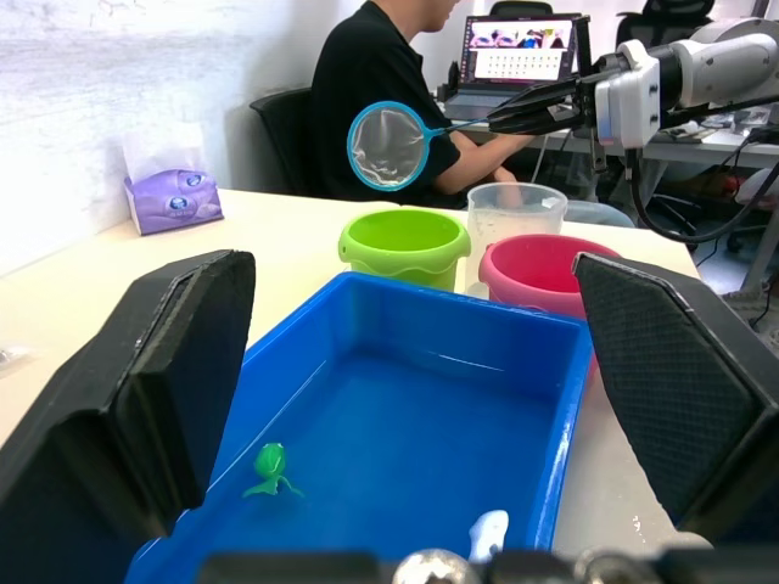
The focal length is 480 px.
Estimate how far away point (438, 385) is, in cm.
37.4
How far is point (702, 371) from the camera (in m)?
0.063
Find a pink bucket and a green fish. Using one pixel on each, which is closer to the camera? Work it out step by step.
Pink bucket: pixel (526, 268), depth ≈ 42.3 cm
Green fish: pixel (269, 462), depth ≈ 29.3 cm
Comparison: 29.3 < 42.3
Closer: green fish
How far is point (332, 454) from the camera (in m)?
0.313
